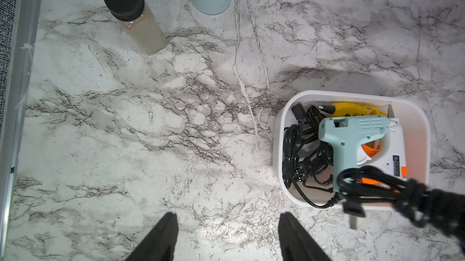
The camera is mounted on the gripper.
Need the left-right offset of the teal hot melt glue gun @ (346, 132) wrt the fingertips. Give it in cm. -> It comes to 17.6 centimeters right.
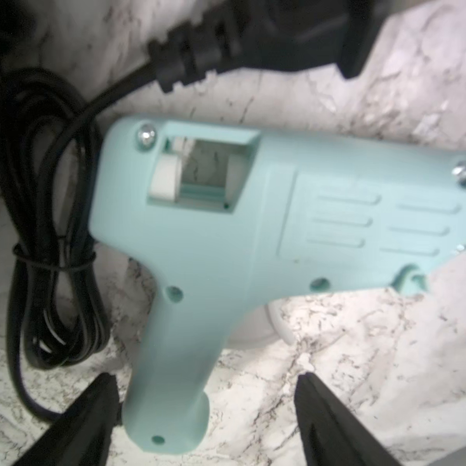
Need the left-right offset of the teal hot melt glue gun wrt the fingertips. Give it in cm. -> It comes to 2.8 centimeters right.
